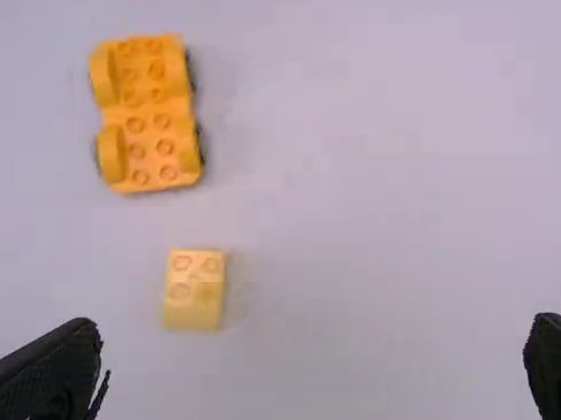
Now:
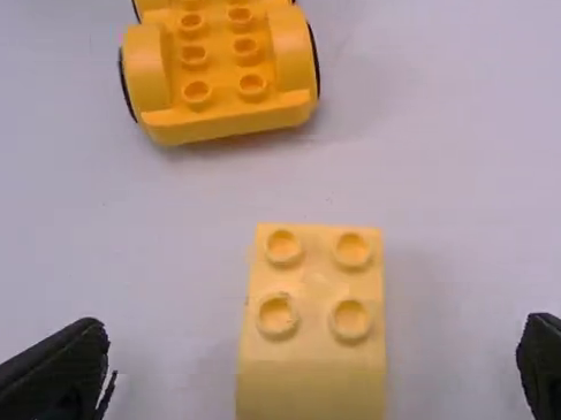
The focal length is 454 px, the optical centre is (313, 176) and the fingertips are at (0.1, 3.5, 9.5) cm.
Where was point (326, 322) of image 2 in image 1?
[198, 292]
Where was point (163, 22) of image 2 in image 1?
[116, 123]
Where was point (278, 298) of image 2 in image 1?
[178, 283]
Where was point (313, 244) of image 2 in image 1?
[194, 260]
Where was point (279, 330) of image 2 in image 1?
[179, 296]
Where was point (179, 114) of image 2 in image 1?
[129, 185]
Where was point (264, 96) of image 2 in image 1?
[173, 176]
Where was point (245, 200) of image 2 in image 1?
[167, 222]
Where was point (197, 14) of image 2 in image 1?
[135, 115]
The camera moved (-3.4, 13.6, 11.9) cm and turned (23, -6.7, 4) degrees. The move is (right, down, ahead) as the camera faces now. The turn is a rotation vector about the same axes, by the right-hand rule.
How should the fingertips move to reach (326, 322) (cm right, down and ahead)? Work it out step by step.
Match in image 1: (198, 292)
Lens distortion: small
Without the rotation = (198, 292) rotated by (-23, 6.7, -4) degrees = (252, 524)
Disparity in y = 524 − 322 = 202 px
Pixels from centre = 524 − 176 = 348 px
Depth = (focal length × move down − pixels from centre × move ahead) / disparity = (454 × 13.6 − 348 × 11.9) / 202 = (6174.4 − 4141.2) / 202 = 2033.2 / 202 = 10.1 cm
Right of the camera = (x − centre x) × depth / focal length = (326 − 313) × 10.1 / 454 = 0.3 cm
Down from the camera = (y − centre y) × depth / focal length = (322 − 176) × 10.1 / 454 = 3.2 cm
Offset = (right, down, depth) − fingertips = (0.3, 3.2, 10.1) − (0.1, 3.5, 9.5) = (0.2, -0.3, 0.6) cm
Between the fingers? maybe
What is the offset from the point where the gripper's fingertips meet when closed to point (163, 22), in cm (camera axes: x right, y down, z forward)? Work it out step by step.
Match in image 1: (116, 123)
Lens distortion: small
Without the rotation = (116, 123) rotated by (-23, 6.7, -4) degrees = (174, 320)
Disparity in y = 320 − 22 = 298 px
Pixels from centre = 320 − 176 = 144 px
Depth = (focal length × move down − pixels from centre × move ahead) / disparity = (454 × 13.6 − 144 × 11.9) / 298 = (6174.4 − 1713.6) / 298 = 4460.8 / 298 = 15.0 cm
Right of the camera = (x − centre x) × depth / focal length = (163 − 313) × 15.0 / 454 = -5.0 cm
Down from the camera = (y − centre y) × depth / focal length = (22 − 176) × 15.0 / 454 = -5.1 cm
Offset = (right, down, depth) − fingertips = (-5.0, -5.1, 15.0) − (0.1, 3.5, 9.5) = (-5.1, -8.6, 5.5) cm
Between the fingers? no
